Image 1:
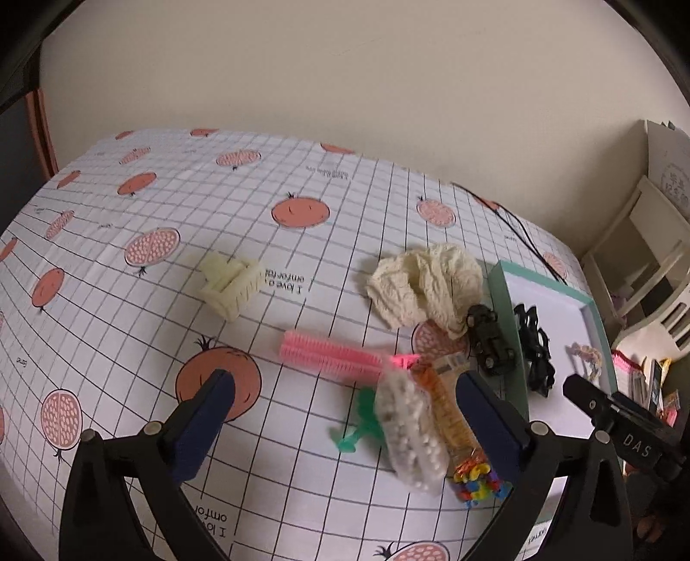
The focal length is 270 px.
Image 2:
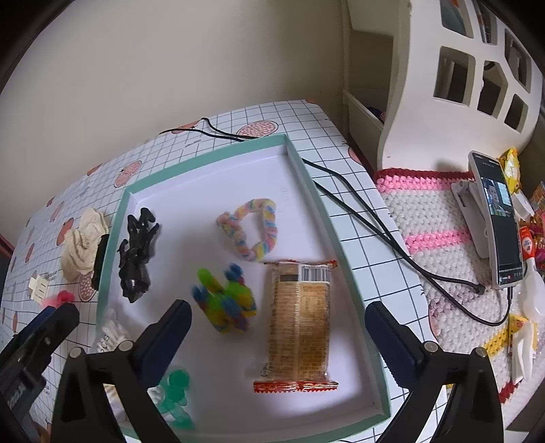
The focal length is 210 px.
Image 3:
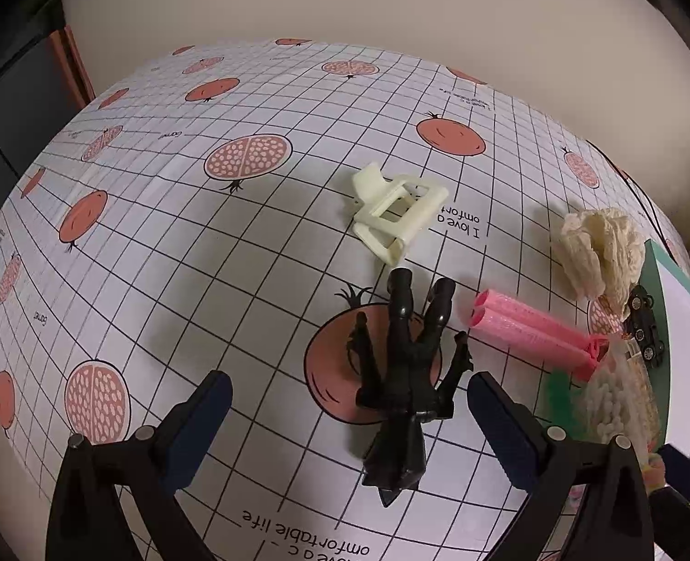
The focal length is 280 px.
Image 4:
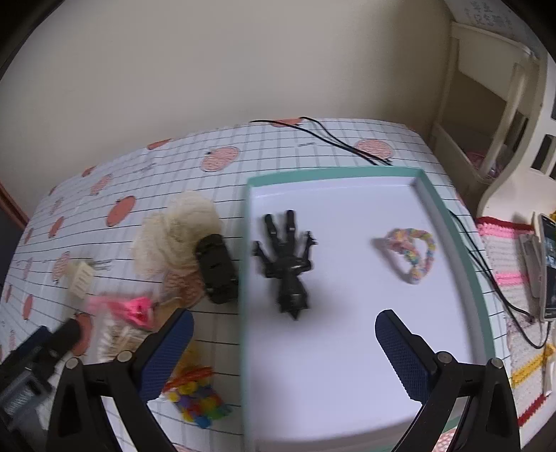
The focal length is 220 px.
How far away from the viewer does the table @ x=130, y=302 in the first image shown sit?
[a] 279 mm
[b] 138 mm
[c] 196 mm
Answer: c
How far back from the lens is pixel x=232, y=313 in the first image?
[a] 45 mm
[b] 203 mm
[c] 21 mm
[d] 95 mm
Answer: b
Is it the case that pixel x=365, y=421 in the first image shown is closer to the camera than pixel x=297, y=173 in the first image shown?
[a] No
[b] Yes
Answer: b
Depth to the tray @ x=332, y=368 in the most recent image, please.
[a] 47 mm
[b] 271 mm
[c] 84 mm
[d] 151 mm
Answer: d
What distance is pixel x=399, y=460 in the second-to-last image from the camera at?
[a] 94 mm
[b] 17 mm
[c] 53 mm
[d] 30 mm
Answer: a
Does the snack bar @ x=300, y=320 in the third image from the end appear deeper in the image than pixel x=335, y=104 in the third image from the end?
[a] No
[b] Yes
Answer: a
